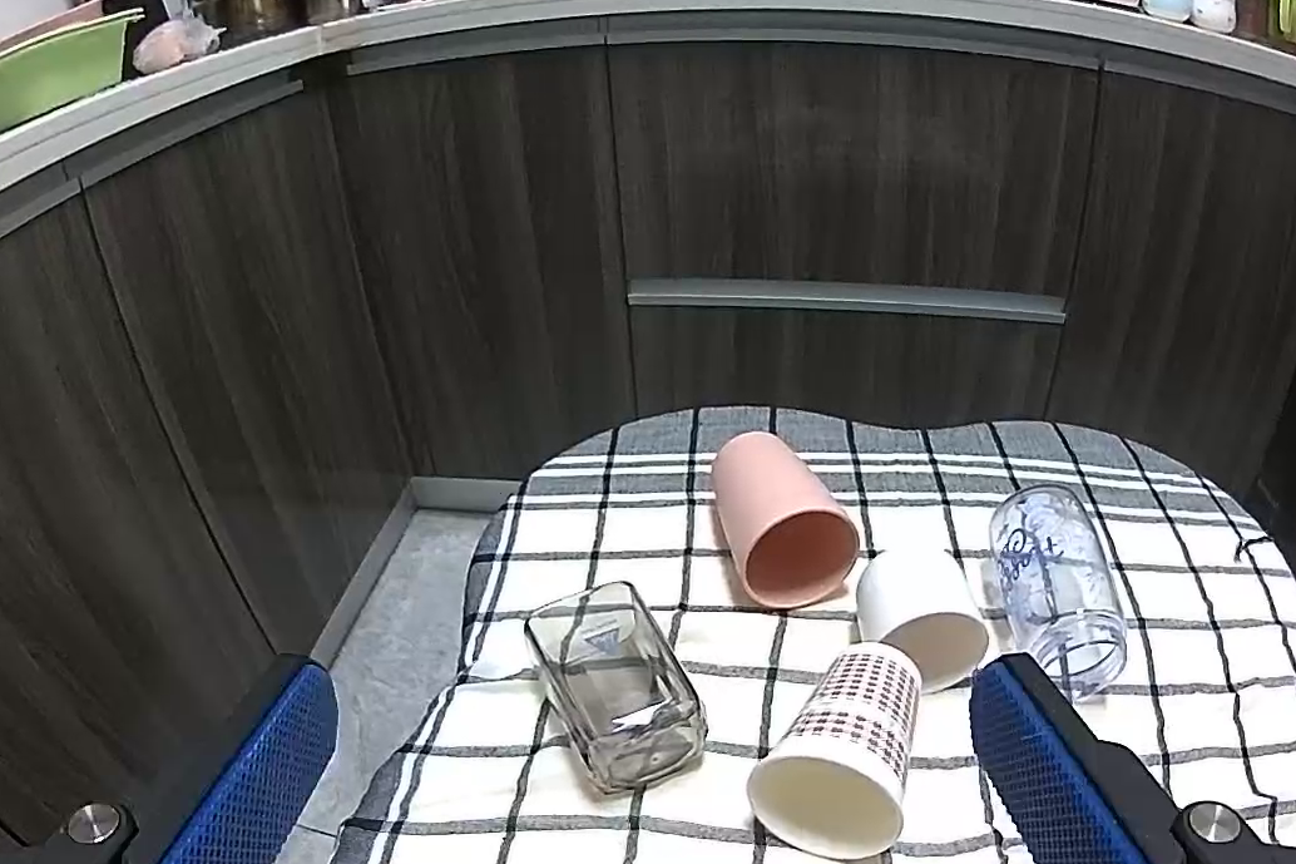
1. In a list sorted by decreasing x-coordinate, would an object exactly at the image centre come after or before the plain white cup located at (x=915, y=601)?
After.
2. If the image centre were the origin and the x-axis pointed right, would the plain white cup located at (x=915, y=601)'s x value be negative or positive?
Positive.
